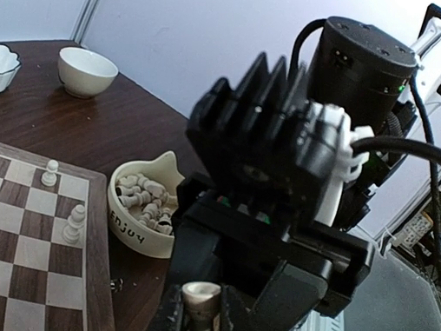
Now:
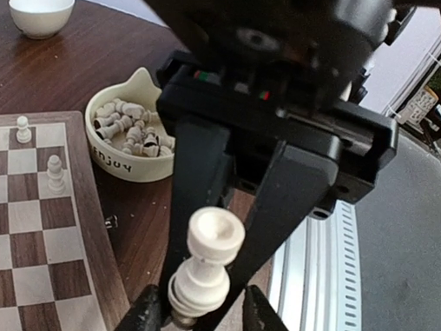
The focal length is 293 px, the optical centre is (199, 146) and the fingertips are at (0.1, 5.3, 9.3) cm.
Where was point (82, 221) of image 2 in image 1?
[89, 275]
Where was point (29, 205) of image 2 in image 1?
[40, 244]
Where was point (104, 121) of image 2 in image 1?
[126, 190]
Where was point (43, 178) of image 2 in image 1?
[59, 224]
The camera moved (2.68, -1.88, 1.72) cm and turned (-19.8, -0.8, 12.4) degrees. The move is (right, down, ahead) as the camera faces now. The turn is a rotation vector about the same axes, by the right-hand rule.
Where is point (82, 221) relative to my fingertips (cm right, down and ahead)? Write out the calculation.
Match in image 1: (89, 275)
Lens distortion: noticeable, but triangulation still works here
With the camera's turn undone = (89, 275) rotated by (19.8, 0.8, -12.4) degrees = (121, 184)
Disparity in x = 121 - 82 = 39 px
Pixels from centre = 121 - 199 = -78 px
Depth = (focal length * move right - pixels from centre * move ahead) / disparity = (293 * 2.68 - (-78) * 1.72) / 39 = (785.24 - (-134.16)) / 39 = 919.4 / 39 = 23.6 cm
Right of the camera ~ -10.2 cm
Down from the camera ~ 6.6 cm
From the fingertips = (right, down, depth) - fingertips = (-10.2, 6.6, 23.6) - (0.1, 5.3, 9.3) = (-10.3, 1.3, 14.3) cm
If I closed now, would that point be between the fingertips? no
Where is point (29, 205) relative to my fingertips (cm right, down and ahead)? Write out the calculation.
Match in image 1: (40, 244)
Lens distortion: too large to triangulate
Depth ~ 22.4 cm
Right of the camera ~ -14.9 cm
Down from the camera ~ 5.1 cm
From the fingertips = (right, down, depth) - fingertips = (-14.9, 5.1, 22.4) - (0.1, 5.3, 9.3) = (-15.0, -0.2, 13.1) cm
If I closed now, would that point be between the fingertips? no
